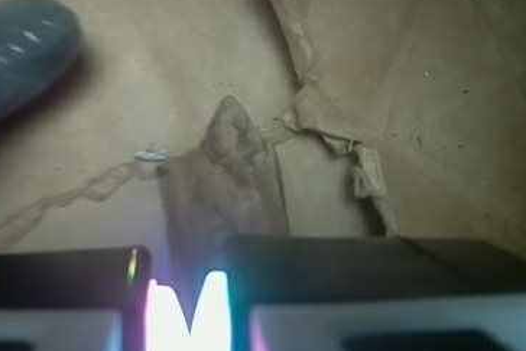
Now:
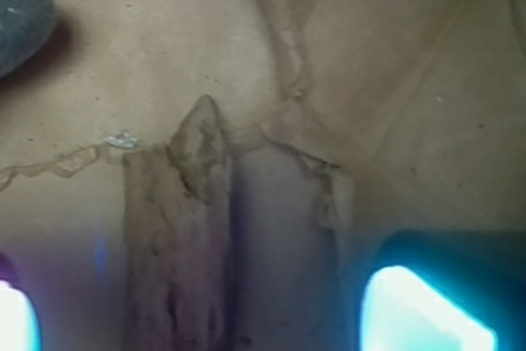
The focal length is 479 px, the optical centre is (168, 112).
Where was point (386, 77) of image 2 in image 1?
[380, 58]
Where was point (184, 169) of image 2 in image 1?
[226, 164]
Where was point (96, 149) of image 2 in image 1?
[128, 166]
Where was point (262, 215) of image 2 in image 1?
[298, 205]
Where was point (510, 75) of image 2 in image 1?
[479, 43]
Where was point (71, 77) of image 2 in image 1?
[91, 99]
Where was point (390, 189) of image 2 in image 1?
[406, 159]
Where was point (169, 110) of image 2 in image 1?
[193, 117]
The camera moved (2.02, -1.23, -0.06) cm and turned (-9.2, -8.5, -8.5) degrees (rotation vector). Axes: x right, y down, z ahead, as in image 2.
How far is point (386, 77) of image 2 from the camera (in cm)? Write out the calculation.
Same point in image 1: (380, 58)
Lens distortion: small
Without the rotation = (380, 58) rotated by (9.2, 8.5, 8.5) degrees = (492, 12)
Shift in x = 492 − 386 = 106 px
Pixels from centre = 492 − 168 = 324 px
Depth = (focal length × move right − pixels from centre × move ahead) / shift = (479 × 2.02 − 324 × (-0.06)) / 106 = (967.58 − (-19.44)) / 106 = 987.02 / 106 = 9.3 cm
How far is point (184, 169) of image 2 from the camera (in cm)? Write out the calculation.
Same point in image 1: (226, 164)
Lens distortion: small
Without the rotation = (226, 164) rotated by (9.2, 8.5, 8.5) degrees = (296, 101)
Shift in x = 296 − 184 = 112 px
Pixels from centre = 296 − 168 = 128 px
Depth = (focal length × move right − pixels from centre × move ahead) / shift = (479 × 2.02 − 128 × (-0.06)) / 112 = (967.58 − (-7.68)) / 112 = 975.26 / 112 = 8.7 cm
